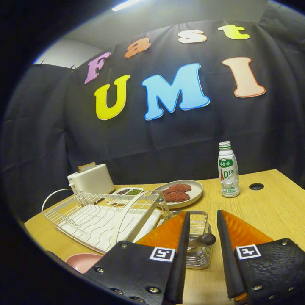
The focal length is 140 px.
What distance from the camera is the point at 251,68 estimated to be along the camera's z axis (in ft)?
1.461

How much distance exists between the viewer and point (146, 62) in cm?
70.3

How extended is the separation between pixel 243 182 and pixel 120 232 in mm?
485

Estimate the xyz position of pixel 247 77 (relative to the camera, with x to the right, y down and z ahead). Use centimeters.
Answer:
(41.0, -44.2, 46.5)

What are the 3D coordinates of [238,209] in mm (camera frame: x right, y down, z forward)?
(215, 180, 287)

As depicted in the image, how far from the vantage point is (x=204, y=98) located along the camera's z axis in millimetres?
575

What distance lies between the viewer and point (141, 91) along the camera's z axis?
722 millimetres

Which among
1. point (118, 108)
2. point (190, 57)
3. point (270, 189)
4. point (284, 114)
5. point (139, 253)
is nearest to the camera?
point (139, 253)

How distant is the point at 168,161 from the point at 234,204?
420mm

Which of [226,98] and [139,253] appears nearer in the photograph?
[139,253]

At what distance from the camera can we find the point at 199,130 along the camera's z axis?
1.983ft

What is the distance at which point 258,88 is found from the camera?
1.477ft

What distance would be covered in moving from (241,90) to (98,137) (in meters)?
0.880

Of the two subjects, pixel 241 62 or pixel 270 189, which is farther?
pixel 241 62

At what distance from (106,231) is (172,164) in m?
0.480

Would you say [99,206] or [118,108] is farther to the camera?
[118,108]

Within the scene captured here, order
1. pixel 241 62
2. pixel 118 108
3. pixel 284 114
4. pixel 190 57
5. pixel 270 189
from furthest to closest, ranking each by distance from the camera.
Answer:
pixel 118 108
pixel 190 57
pixel 241 62
pixel 284 114
pixel 270 189

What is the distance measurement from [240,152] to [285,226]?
0.455m

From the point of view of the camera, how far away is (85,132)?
0.936 metres

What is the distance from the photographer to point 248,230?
73 millimetres

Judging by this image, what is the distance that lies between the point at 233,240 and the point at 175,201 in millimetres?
392

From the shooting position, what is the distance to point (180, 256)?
0.206 feet

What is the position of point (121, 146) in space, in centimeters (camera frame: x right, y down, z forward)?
(-18.4, -4.1, 80.7)
